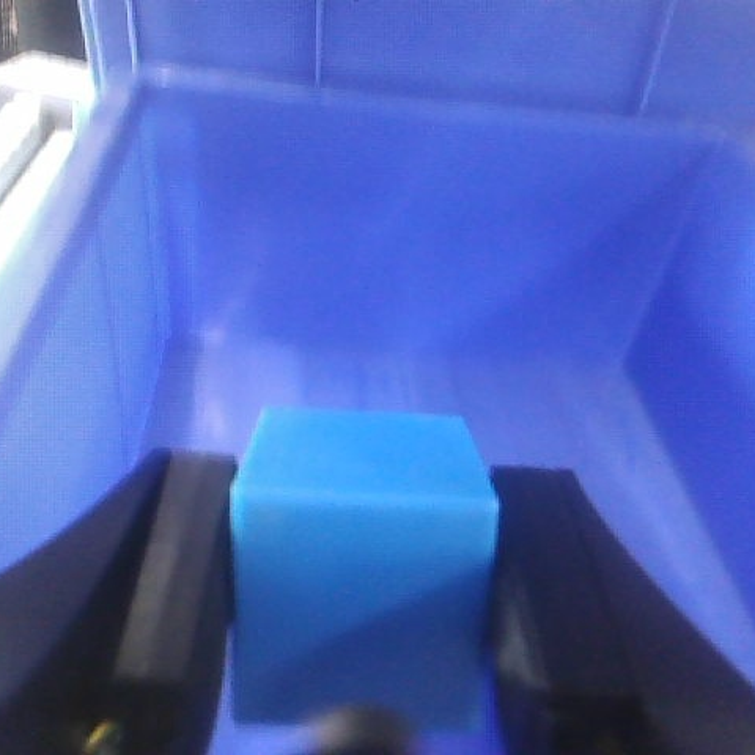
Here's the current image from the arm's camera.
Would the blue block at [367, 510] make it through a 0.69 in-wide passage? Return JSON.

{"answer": false}

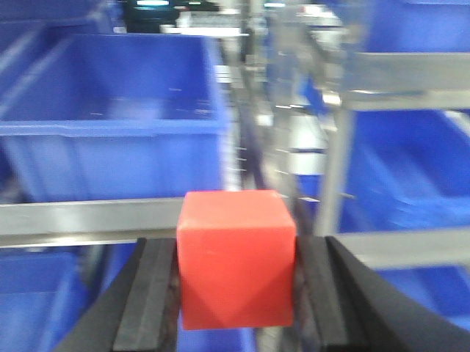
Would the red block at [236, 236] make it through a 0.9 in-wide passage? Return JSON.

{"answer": false}

